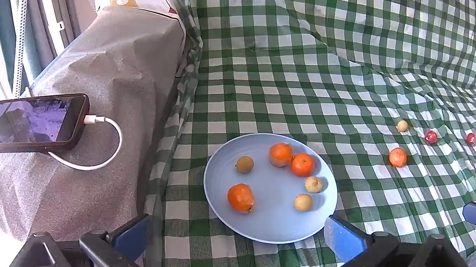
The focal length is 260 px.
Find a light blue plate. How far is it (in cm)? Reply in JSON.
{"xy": [272, 221], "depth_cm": 34.6}
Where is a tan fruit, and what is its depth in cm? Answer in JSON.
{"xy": [304, 202], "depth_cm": 35.1}
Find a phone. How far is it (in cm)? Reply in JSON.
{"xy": [37, 124], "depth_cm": 21.0}
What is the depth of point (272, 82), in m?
0.58
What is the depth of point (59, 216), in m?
0.18
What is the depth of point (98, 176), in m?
0.23
